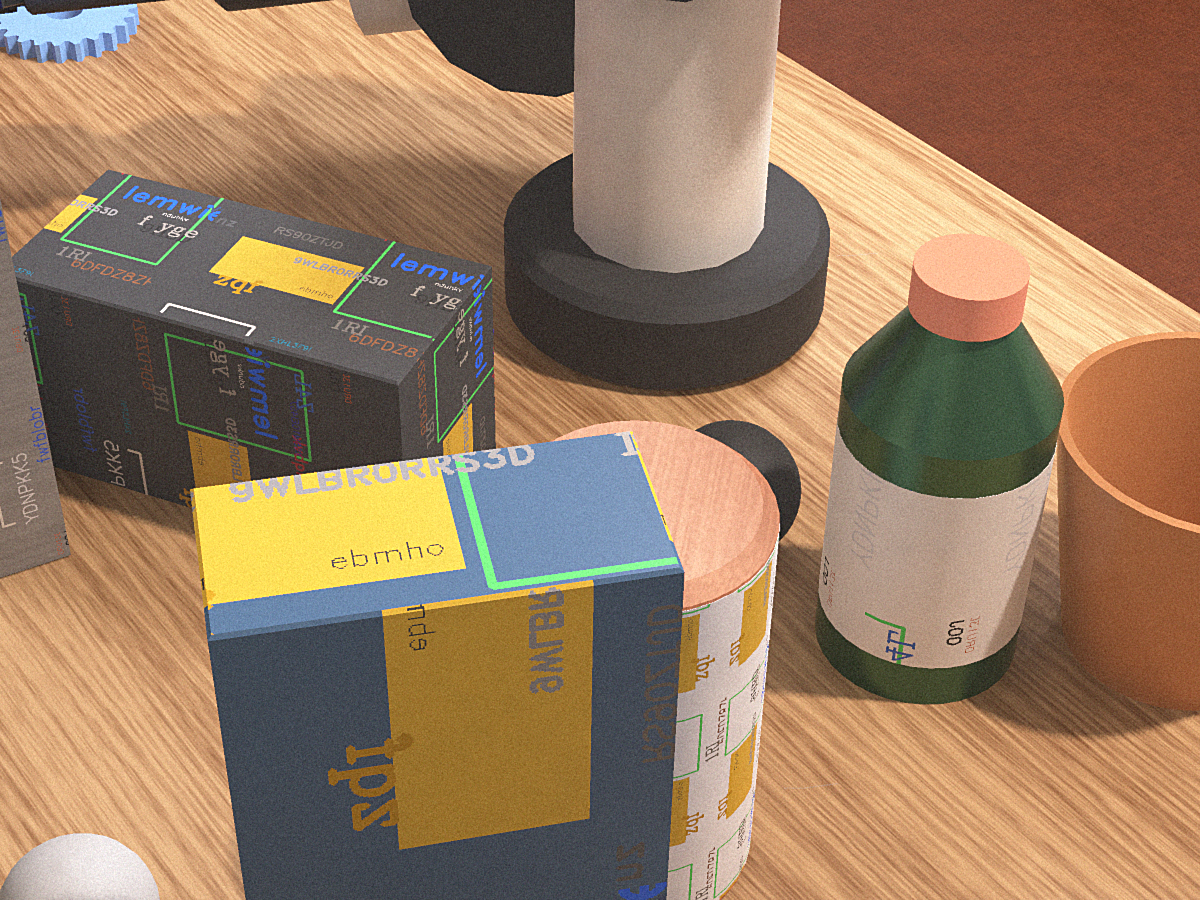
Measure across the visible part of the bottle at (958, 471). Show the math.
Physical size ≈ 5.8 cm
Opposite edges: (834, 448), (1047, 488)
Apparent size = √((1047 - 834)² + (488 - 448)²) = 217 px
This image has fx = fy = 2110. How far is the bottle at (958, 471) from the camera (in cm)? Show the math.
Depth = focal length × physical size / apparent size = 2110 × 5.8 / 217 = 56.4 cm
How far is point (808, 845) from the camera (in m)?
0.57
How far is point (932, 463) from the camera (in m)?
0.55
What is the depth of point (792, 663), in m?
0.62
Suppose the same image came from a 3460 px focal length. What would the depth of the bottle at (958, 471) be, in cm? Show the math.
Depth = focal length × physical size / apparent size = 3460 × 5.8 / 217 = 92.5 cm
